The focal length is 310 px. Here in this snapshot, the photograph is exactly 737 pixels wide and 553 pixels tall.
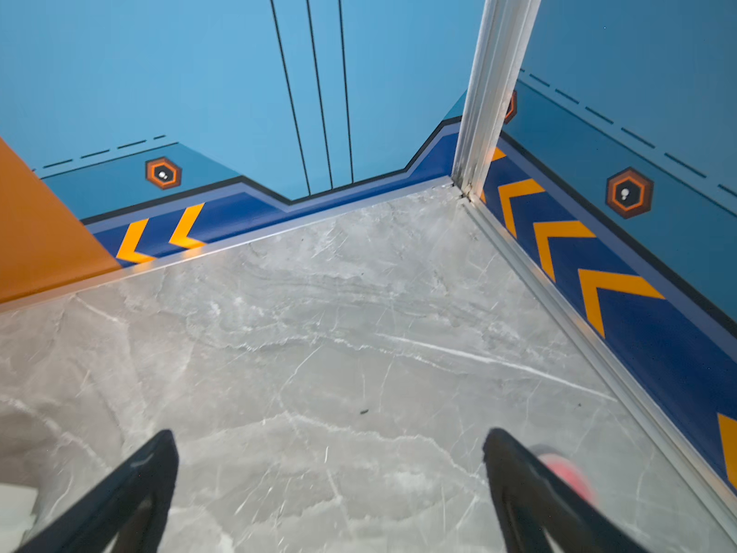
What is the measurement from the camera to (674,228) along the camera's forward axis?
11.88 inches

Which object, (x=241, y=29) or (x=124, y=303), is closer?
(x=241, y=29)

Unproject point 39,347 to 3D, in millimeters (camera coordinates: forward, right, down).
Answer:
(360, -434, 88)

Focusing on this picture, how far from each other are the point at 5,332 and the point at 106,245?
166 mm

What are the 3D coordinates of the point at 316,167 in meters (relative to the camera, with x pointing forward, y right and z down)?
(0.456, -0.080, -0.151)

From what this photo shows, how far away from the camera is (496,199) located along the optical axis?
0.505 metres

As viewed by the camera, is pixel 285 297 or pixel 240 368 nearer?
pixel 240 368

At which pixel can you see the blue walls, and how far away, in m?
(233, 71), 0.330 m

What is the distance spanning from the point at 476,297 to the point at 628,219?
6.12 inches

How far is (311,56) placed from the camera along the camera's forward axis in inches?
13.71

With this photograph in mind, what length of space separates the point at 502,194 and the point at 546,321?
0.665 feet

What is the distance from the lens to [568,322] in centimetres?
38.7

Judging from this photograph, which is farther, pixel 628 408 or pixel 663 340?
pixel 663 340

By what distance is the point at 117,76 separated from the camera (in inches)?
11.59

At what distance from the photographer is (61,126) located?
0.306 m

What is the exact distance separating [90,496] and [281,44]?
392 mm

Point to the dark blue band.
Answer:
(688,358)

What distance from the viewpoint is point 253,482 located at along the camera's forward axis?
0.279 m

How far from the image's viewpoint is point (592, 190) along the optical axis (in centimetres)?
36.1
